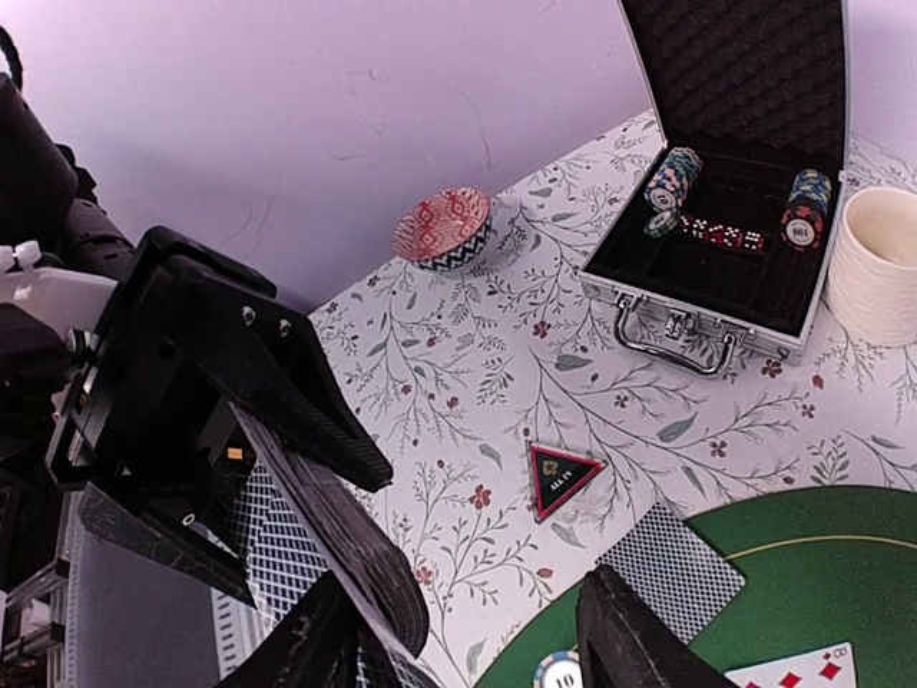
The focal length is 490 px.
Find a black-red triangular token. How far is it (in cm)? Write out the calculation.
Position in the image: (566, 478)
Edges: (532, 483), (595, 476)
Span in pixels = sqrt((595 - 532)**2 + (483 - 476)**2) = 63 px
Real span ~ 4.8 cm
Depth = focal length * real span / span in pixels = 490 * 4.8 / 63 = 37.3 cm
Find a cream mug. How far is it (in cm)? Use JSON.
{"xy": [881, 267], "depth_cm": 24.0}
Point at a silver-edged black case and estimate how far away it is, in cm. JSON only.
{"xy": [731, 215], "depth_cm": 40.8}
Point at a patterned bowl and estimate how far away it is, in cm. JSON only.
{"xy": [443, 230], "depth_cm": 56.4}
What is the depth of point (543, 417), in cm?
38.8
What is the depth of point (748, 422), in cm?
30.8
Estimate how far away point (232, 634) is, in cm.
37.5
